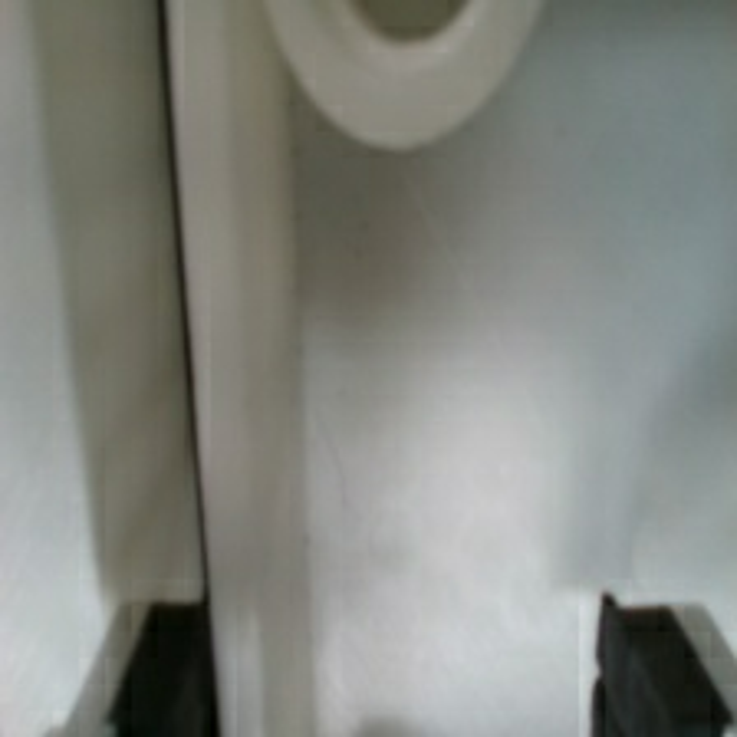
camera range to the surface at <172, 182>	0.089m
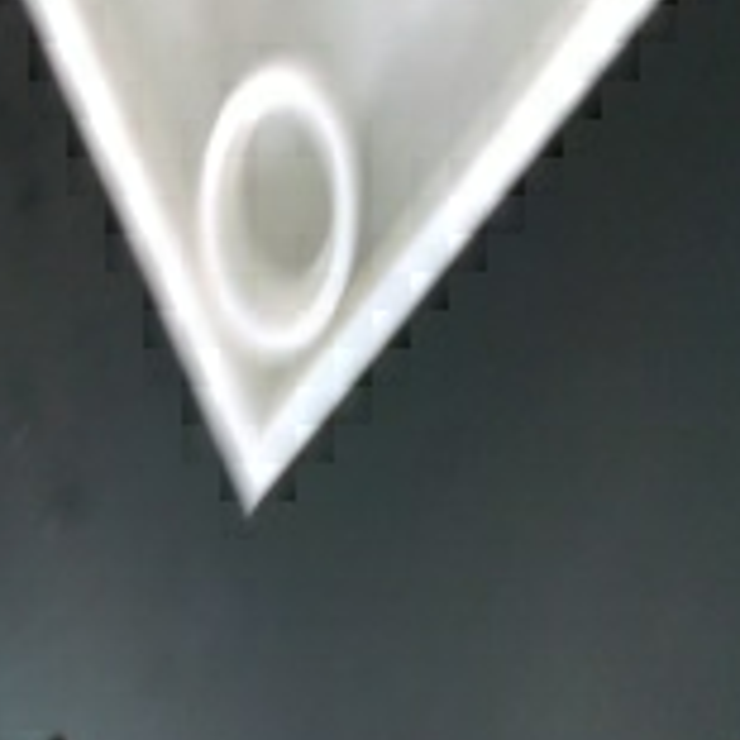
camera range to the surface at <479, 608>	0.201m
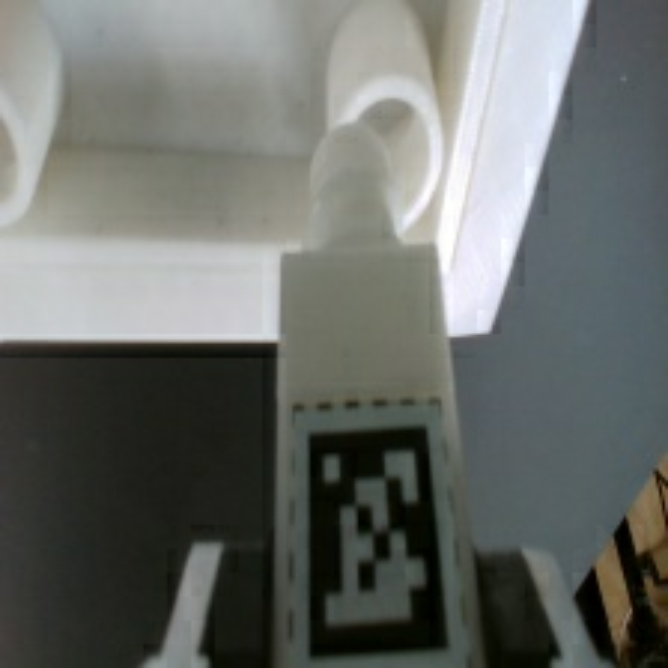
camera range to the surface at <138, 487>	0.255m
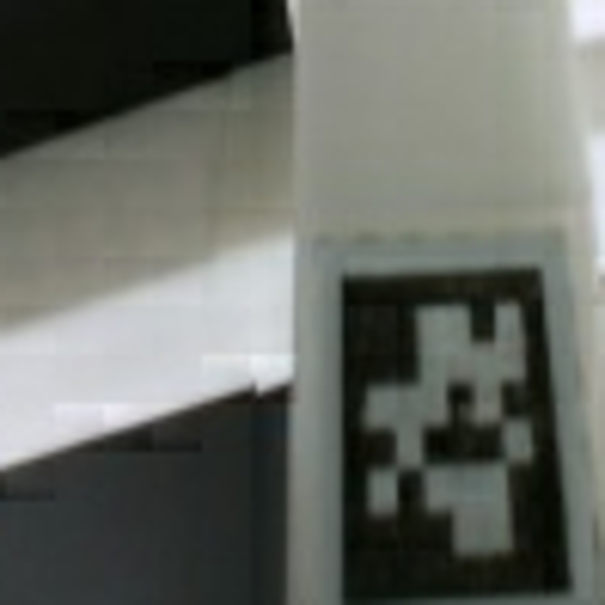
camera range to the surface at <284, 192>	0.181m
